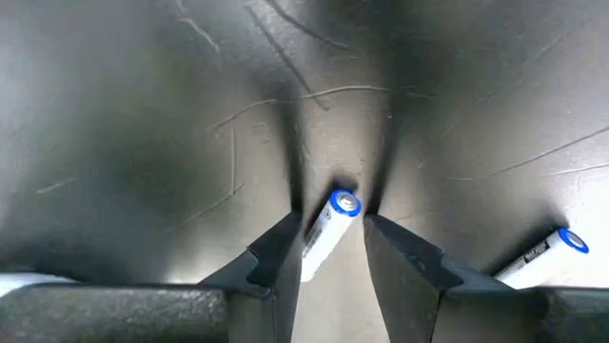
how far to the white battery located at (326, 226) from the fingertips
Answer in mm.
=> 7
